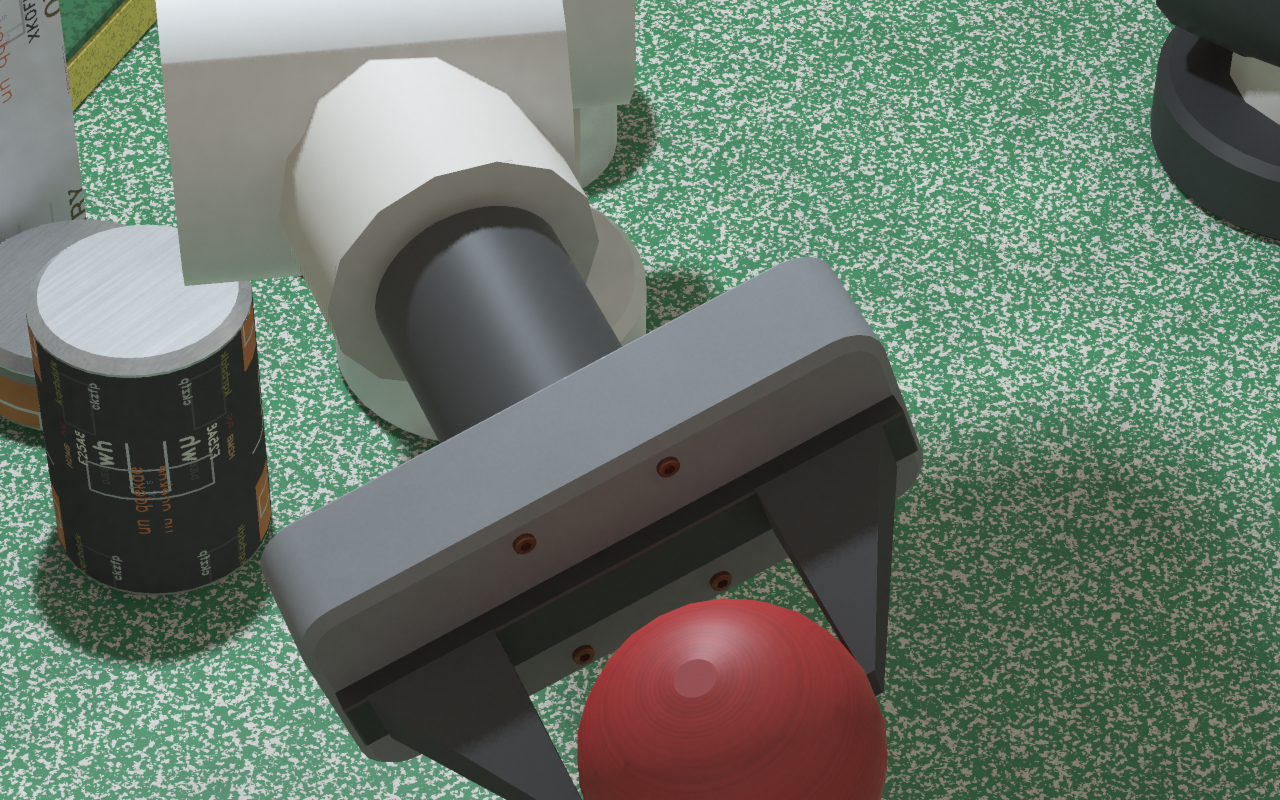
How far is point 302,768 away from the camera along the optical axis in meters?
1.205

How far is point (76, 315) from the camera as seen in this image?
120.1 centimetres

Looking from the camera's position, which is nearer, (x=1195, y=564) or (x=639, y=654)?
(x=639, y=654)

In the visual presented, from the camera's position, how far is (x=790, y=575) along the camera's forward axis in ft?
4.165

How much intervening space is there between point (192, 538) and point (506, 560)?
0.485 meters

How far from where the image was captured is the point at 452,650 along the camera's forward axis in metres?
0.776

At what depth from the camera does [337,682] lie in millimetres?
777

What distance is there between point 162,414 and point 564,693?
6.41 inches

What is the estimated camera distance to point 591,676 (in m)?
1.235

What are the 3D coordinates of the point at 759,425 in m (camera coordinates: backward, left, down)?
(-0.774, -0.025, 0.005)

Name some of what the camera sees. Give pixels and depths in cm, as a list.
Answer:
- can (149, 413): 119.8 cm

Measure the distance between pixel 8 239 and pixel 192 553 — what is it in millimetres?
167

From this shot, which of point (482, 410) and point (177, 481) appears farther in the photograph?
point (177, 481)

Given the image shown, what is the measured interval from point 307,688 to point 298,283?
0.205 metres

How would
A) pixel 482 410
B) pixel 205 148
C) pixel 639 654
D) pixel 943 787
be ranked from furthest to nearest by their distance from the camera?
1. pixel 943 787
2. pixel 205 148
3. pixel 482 410
4. pixel 639 654

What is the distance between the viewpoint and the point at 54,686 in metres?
1.230

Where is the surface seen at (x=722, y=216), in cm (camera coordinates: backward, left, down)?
(-140.8, -3.1, -7.0)

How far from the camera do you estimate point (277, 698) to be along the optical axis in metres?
1.227
